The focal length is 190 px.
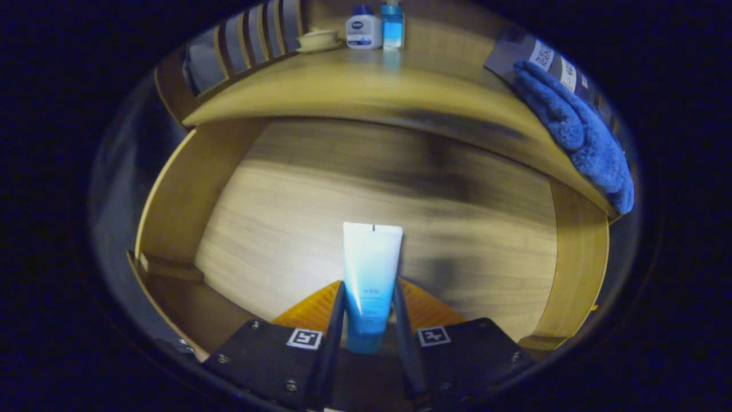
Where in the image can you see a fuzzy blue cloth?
(583, 131)

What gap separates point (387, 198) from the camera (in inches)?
7.48

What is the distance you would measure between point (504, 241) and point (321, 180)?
0.218 meters

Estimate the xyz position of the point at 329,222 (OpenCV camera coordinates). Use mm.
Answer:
(-42, 10, 184)

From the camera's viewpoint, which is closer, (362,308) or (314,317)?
(314,317)

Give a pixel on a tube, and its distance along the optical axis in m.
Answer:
[370, 275], 0.134 m

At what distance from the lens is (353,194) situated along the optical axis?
194mm

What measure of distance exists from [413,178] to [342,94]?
0.126 metres

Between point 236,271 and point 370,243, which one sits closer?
point 370,243

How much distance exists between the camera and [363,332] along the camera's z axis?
4.57 inches

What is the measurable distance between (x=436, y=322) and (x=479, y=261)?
11.3cm

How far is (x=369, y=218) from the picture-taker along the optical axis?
0.602 ft

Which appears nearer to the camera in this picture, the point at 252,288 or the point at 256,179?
the point at 252,288

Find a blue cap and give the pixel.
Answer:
[362, 11]

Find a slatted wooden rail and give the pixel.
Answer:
(251,40)

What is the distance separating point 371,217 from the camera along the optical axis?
184mm

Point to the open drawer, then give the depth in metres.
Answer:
[320,217], 0.186 metres

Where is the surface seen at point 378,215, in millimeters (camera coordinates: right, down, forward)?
(7, 2, 184)

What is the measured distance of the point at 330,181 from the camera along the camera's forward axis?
0.201m

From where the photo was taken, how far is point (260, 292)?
0.157 m

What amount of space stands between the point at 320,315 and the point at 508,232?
201mm

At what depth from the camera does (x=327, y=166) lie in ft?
0.683

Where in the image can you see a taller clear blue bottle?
(393, 26)
